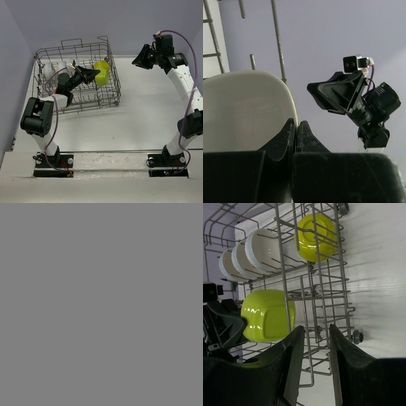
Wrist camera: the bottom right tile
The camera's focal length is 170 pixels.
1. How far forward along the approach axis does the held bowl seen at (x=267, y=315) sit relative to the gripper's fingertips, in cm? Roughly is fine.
Something like 8 cm.
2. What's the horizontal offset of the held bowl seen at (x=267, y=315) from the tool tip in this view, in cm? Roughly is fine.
About 9 cm to the left, I think.
